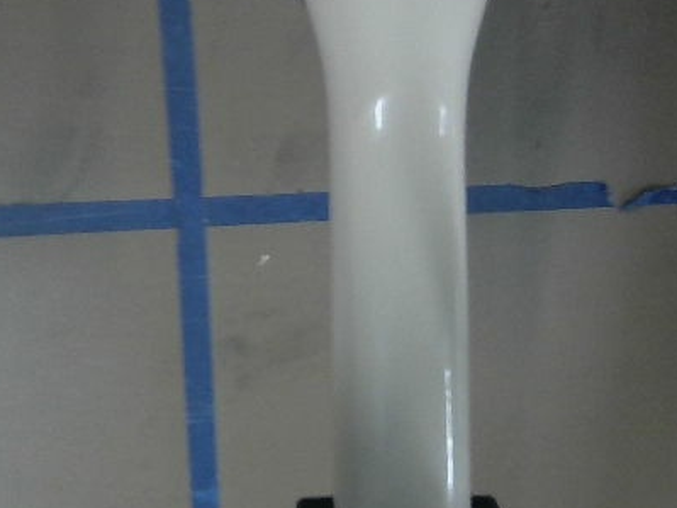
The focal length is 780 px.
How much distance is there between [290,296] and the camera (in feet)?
0.891

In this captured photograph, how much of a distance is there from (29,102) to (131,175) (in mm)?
36

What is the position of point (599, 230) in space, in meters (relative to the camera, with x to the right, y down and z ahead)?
(0.098, -0.009, 0.295)

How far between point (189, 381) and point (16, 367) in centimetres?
5.6

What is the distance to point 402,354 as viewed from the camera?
125mm

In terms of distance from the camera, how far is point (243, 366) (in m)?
0.274

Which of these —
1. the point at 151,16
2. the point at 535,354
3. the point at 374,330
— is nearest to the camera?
the point at 374,330

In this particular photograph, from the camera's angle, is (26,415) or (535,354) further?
(535,354)

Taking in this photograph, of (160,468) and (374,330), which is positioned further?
(160,468)

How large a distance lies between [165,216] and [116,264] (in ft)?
0.073

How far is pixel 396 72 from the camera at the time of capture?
0.120m

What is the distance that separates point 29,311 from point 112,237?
0.117 ft

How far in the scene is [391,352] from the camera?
0.412ft

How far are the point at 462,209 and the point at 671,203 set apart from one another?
0.203 m

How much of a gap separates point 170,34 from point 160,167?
0.041m

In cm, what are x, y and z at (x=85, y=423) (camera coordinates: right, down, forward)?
(-8.5, 5.7, 26.5)

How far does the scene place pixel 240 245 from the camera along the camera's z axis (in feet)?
0.861

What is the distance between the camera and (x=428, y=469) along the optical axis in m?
0.127

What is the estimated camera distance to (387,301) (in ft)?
0.410

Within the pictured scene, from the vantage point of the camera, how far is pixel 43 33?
0.232m

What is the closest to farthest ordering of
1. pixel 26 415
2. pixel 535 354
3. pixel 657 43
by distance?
pixel 26 415 → pixel 657 43 → pixel 535 354

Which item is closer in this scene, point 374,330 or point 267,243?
point 374,330

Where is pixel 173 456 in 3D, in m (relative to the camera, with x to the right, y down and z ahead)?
(-0.058, 0.071, 0.276)
